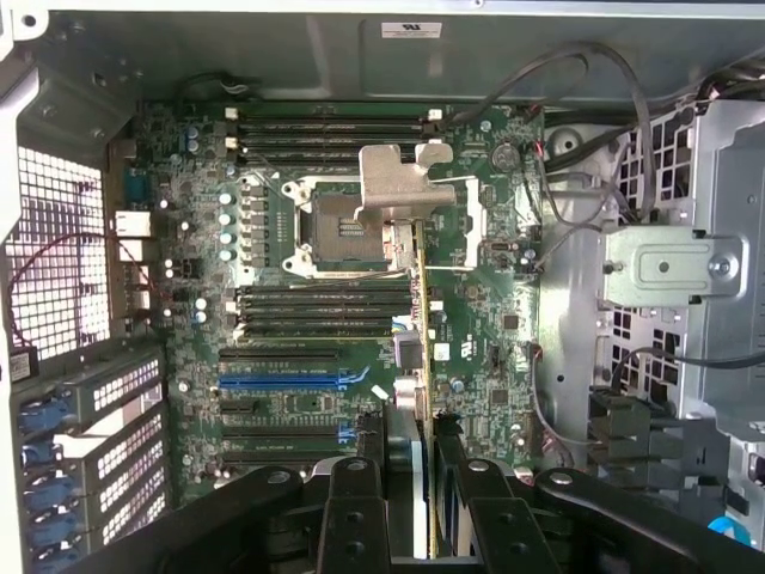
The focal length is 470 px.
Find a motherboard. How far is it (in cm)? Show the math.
Location: (317, 307)
Edge pixels: (162, 303), (537, 301)
Apparent span = sqrt((537 - 162)^2 + (303 - 301)^2) = 375 px
Actual span ≈ 28.1 cm
Depth = focal length * actual span / apparent span = 470 * 28.1 / 375 = 35.2 cm
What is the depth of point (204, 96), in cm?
33.1
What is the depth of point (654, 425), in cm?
29.2
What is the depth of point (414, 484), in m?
0.127
